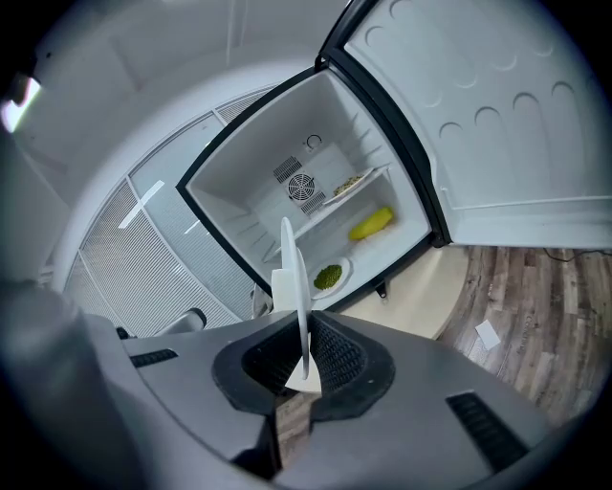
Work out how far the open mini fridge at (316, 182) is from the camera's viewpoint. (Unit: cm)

43.7 centimeters

